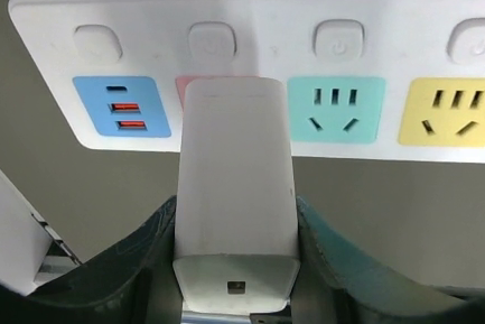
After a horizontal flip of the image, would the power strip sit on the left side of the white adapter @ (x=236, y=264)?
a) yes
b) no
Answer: a
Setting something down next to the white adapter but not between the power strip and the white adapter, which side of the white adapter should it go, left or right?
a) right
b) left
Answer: b
